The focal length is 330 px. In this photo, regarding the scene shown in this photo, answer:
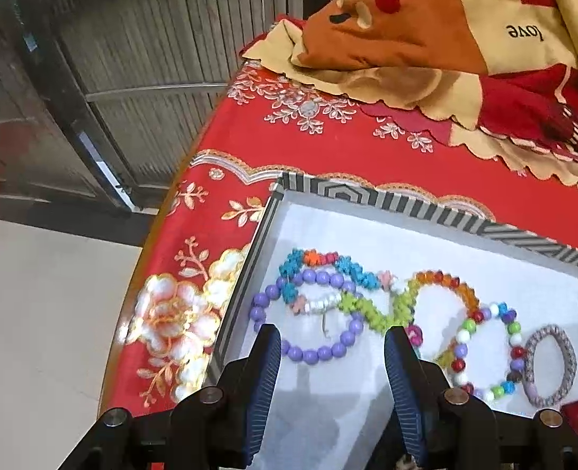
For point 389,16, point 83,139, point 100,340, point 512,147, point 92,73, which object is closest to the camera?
point 512,147

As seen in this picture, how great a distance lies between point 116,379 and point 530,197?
0.376 metres

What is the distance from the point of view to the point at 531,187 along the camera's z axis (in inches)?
9.93

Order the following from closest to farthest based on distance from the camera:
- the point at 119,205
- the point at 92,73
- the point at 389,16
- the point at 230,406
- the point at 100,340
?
1. the point at 230,406
2. the point at 389,16
3. the point at 92,73
4. the point at 100,340
5. the point at 119,205

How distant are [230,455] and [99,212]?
148.0cm

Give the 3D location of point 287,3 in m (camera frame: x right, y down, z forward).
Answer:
(-0.017, -0.423, 0.489)

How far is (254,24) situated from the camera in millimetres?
542

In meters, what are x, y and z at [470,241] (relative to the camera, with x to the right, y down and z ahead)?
(0.134, 0.003, 0.216)

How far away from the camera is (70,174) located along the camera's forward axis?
1065 millimetres

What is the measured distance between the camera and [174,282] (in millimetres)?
217

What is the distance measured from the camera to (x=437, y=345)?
19.0 cm

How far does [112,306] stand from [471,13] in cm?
129.9

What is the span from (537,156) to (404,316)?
9.61 inches

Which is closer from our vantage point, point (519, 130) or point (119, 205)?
point (519, 130)

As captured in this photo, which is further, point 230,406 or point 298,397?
point 298,397

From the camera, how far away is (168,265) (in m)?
0.221

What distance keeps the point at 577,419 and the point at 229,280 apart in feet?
0.919

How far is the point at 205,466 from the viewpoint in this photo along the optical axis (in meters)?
0.055

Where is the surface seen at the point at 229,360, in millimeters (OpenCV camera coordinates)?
(-37, 73, 183)

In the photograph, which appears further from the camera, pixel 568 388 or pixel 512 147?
pixel 512 147

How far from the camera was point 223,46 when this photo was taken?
0.600 m

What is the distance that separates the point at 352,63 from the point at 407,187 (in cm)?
16.4

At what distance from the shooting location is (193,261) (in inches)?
8.98
